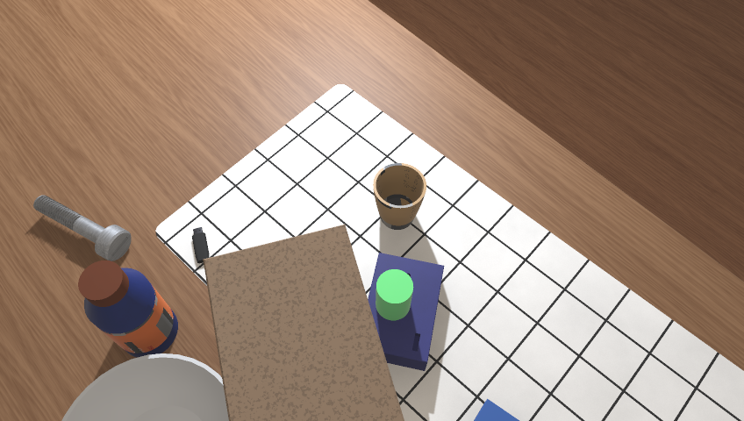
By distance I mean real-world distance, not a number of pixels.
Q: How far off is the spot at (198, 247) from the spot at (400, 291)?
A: 8 inches.
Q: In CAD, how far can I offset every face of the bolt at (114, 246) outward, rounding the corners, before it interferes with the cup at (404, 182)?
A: 9 inches.
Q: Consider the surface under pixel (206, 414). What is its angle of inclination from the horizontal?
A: 36°.
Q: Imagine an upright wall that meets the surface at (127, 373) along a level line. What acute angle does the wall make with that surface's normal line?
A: 62°.
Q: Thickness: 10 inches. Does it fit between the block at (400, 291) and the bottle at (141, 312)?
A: Nope.
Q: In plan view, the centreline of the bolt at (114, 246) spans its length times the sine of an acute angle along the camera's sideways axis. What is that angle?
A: 62°.
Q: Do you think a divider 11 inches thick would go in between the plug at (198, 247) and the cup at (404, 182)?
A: Nope.
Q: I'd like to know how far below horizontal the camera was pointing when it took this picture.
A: 60°.
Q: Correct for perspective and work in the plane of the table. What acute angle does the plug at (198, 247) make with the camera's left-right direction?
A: 73°.
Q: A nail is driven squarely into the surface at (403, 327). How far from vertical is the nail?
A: 0°.
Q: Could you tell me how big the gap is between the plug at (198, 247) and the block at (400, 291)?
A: 6 inches.
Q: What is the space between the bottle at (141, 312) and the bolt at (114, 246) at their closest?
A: 2 inches.
